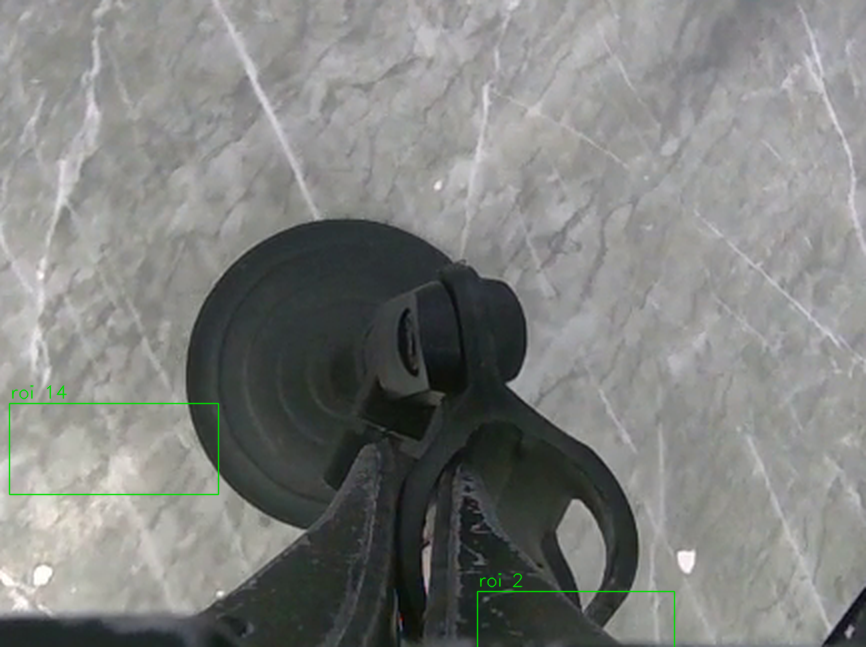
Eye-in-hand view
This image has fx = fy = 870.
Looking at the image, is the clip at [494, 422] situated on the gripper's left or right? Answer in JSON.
{"value": "right"}
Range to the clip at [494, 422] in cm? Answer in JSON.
{"value_cm": 14.2}
